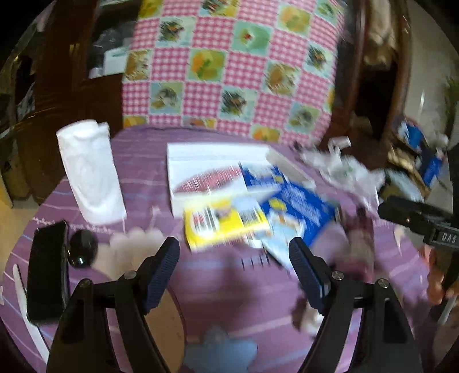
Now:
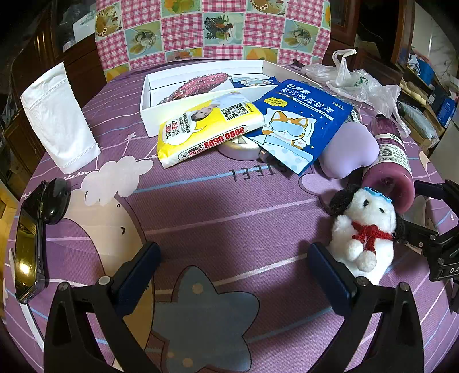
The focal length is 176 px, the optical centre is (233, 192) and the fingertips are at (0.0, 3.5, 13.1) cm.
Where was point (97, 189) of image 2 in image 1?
[127, 252]
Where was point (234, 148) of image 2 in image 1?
[244, 243]
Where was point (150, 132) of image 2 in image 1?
[176, 213]
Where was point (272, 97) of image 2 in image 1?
[275, 199]
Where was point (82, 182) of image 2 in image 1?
[110, 241]
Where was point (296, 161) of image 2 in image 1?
[287, 259]
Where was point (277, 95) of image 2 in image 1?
[279, 196]
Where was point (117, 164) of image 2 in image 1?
[146, 235]
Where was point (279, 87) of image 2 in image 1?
[281, 188]
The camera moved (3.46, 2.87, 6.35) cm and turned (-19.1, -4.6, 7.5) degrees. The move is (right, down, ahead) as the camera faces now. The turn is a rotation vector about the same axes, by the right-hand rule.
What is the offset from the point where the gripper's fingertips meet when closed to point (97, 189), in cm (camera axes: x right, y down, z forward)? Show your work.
In image 1: (127, 252)
Lens distortion: too large to triangulate
Depth: about 14.2 cm
Right of the camera: about -14.0 cm
Down from the camera: about -0.3 cm
From the fingertips = (right, down, depth) - fingertips = (-14.0, -0.3, 14.2) - (0.0, 3.5, 13.1) = (-14.0, -3.8, 1.1) cm
Between the fingers? no
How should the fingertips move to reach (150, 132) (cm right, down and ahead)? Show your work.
In image 1: (176, 213)
Lens distortion: too large to triangulate
Depth: about 18.4 cm
Right of the camera: about -9.9 cm
Down from the camera: about -7.1 cm
From the fingertips = (right, down, depth) - fingertips = (-9.9, -7.1, 18.4) - (0.0, 3.5, 13.1) = (-9.9, -10.6, 5.3) cm
Between the fingers? no
